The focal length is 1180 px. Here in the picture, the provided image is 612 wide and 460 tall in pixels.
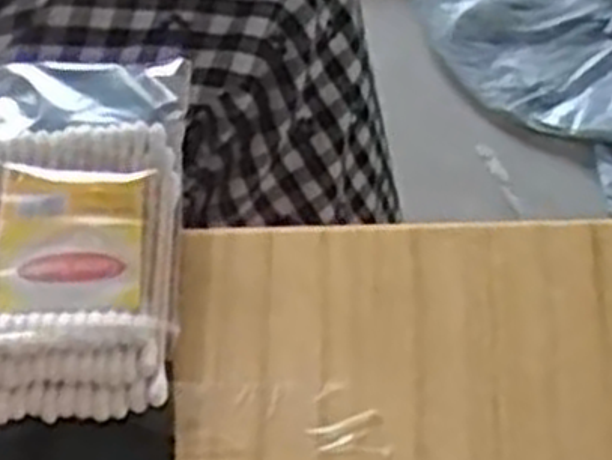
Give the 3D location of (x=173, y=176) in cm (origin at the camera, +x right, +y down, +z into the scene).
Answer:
(-3.8, -1.5, 34.2)

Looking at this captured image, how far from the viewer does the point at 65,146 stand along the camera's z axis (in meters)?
0.346

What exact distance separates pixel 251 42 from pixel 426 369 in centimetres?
16.0

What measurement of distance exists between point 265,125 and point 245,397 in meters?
0.173

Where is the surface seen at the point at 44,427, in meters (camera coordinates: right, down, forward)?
(-0.070, 0.053, 0.310)

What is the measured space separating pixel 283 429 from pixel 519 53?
2.714 feet

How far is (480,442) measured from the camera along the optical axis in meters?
0.309

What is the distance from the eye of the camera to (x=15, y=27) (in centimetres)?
39.8

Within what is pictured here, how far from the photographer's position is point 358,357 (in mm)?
322

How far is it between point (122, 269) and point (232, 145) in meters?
0.162

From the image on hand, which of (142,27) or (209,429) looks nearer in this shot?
(209,429)

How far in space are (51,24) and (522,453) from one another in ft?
0.735

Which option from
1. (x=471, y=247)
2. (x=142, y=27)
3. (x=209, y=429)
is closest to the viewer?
(x=209, y=429)

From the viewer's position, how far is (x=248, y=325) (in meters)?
0.329

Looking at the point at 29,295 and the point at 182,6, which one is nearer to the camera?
the point at 29,295

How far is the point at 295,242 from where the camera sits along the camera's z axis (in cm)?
34.4

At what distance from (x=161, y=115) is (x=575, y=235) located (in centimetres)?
12.7

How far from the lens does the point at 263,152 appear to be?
1.541 feet

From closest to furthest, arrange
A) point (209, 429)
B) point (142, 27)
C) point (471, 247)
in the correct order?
point (209, 429), point (471, 247), point (142, 27)

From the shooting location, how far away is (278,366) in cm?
32.1

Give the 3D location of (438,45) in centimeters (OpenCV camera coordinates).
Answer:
(12.2, -17.0, 109.1)

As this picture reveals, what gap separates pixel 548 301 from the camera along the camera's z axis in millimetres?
334

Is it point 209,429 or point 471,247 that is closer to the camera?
point 209,429
